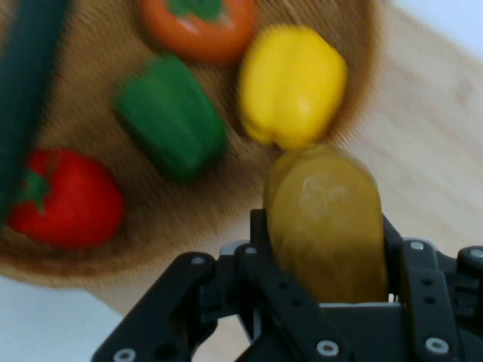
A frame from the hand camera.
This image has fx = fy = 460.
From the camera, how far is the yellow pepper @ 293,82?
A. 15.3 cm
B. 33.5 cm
B
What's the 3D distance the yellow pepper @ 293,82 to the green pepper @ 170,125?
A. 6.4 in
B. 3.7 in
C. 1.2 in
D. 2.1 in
B
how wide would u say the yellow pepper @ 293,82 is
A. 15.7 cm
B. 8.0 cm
B
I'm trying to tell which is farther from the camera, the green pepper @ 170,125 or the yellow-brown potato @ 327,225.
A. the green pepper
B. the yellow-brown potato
A
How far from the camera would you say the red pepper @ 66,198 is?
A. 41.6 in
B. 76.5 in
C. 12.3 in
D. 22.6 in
C
